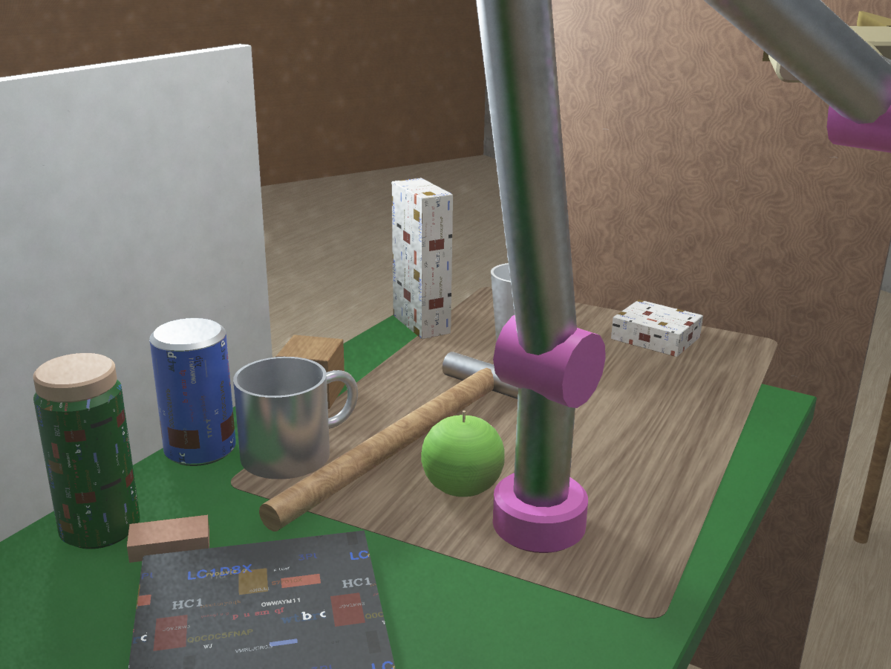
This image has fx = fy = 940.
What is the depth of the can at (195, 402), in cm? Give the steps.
True span ≈ 13.3 cm
Endpoints: (185, 319), (203, 464)
Span in pixels = √((203 − 185)² + (464 − 319)²) = 146 px
Depth = focal length × true span / span in pixels = 940 × 13.3 / 146 = 85.6 cm
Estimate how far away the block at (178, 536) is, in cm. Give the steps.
True span ≈ 6.2 cm
Endpoints: (127, 543), (209, 533)
Span in pixels = √((209 − 127)² + (543 − 533)²) = 83 px
Depth = focal length × true span / span in pixels = 940 × 6.2 / 83 = 70.2 cm
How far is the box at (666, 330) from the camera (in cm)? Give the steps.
True span ≈ 10.3 cm
Endpoints: (613, 317), (698, 338)
Span in pixels = √((698 − 613)² + (338 − 317)²) = 88 px
Depth = focal length × true span / span in pixels = 940 × 10.3 / 88 = 110.0 cm
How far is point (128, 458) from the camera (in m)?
0.74
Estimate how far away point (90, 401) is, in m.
0.69
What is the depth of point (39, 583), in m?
0.70
